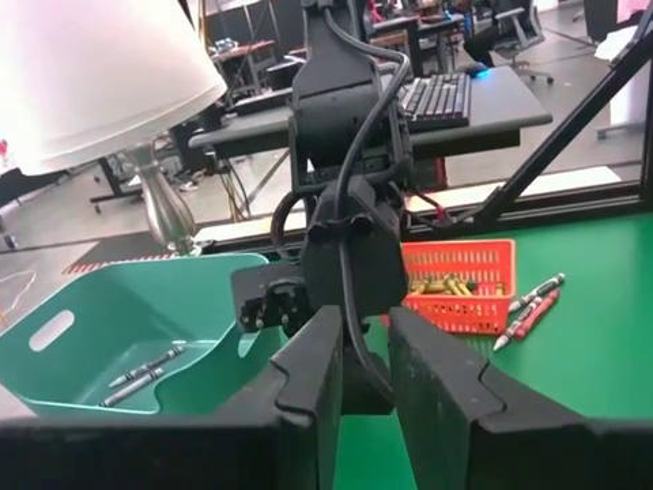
Question: Distance from camera: which is greater, point (x=387, y=214) or point (x=33, y=396)?
Answer: point (x=33, y=396)

Question: Please tell me the depth of point (x=427, y=447) as seen from the camera. Report lengths in inches.
Answer: 3.0

Question: distance point (x=427, y=447) and point (x=509, y=350)
Report lengths in inches.
Answer: 15.5

Question: camera to point (x=509, y=350) distance pls
Report lengths in inches.
Answer: 16.9

Question: distance from camera to point (x=329, y=214), in inches?
Answer: 9.8

Question: ok so point (x=278, y=181) and point (x=567, y=36), which one is further away from the camera in this shot
Answer: point (x=567, y=36)

Question: how far apart point (x=567, y=36) and point (x=329, y=214)
Report lengths in inches.
Answer: 205.5

